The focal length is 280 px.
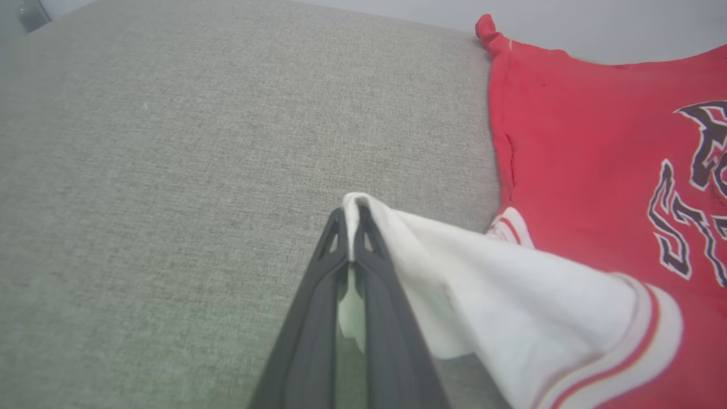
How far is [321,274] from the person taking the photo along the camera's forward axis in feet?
0.238

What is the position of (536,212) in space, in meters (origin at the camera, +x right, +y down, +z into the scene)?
(0.097, 0.010, 0.153)

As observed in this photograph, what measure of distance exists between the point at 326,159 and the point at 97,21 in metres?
0.288

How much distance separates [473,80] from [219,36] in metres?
0.229

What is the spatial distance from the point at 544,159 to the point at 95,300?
256 millimetres

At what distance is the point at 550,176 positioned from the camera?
17.7 centimetres

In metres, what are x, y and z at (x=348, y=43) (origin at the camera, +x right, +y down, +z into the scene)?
(-0.013, -0.142, 0.257)

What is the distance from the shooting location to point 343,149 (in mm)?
170

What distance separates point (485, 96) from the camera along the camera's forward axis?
0.747 feet

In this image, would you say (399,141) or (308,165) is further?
(399,141)

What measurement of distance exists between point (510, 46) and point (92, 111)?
0.352 meters

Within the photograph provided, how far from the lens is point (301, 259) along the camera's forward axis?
0.129m

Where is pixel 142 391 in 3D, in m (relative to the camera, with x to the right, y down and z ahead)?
(-0.081, 0.073, 0.097)

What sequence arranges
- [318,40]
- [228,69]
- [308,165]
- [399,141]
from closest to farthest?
[308,165], [399,141], [228,69], [318,40]

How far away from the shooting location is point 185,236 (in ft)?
0.421

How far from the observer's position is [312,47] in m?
0.244

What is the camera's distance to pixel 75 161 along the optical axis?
0.476 ft

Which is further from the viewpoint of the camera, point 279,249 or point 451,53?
point 451,53

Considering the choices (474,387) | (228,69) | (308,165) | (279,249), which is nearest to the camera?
(474,387)

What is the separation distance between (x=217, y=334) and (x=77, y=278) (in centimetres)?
6.8

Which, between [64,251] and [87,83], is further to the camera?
[87,83]

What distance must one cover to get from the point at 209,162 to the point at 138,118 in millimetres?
63

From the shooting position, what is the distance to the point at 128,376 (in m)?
0.099
